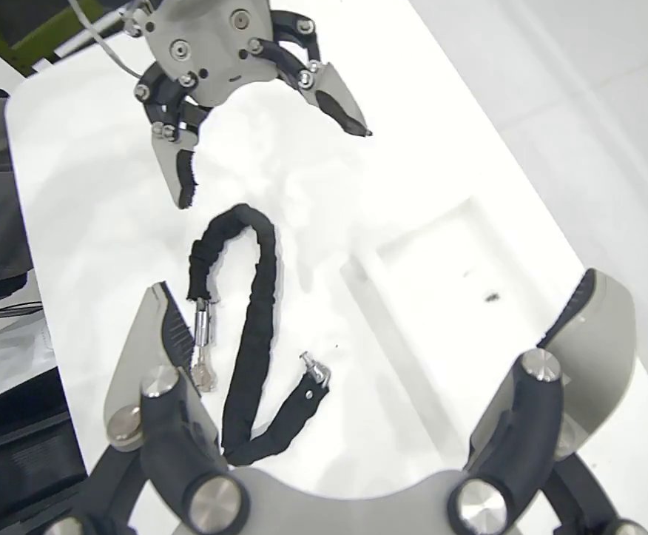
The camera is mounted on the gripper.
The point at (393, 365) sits three hundred eighty-two millimetres from the camera.
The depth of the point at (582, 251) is nine hundred fifty-three millimetres.
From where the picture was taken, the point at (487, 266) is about three hundred seventy-five millimetres away.
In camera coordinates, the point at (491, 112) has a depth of one thousand eighty millimetres.
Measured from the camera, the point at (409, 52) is four hundred fifty-nine millimetres away.
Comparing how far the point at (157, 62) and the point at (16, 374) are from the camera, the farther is the point at (16, 374).
